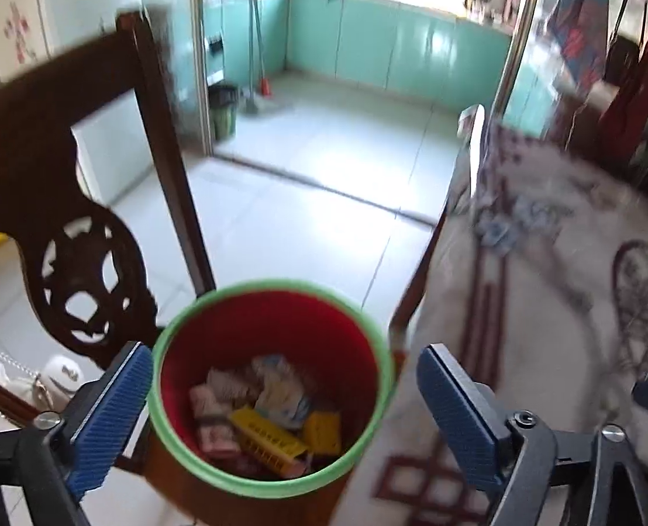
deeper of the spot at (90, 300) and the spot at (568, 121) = The spot at (568, 121)
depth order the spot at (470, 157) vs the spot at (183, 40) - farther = The spot at (183, 40)
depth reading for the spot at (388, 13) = 2061 millimetres
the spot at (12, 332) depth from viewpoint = 935 millimetres
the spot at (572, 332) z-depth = 324 millimetres
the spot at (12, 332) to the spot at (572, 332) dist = 1548 millimetres
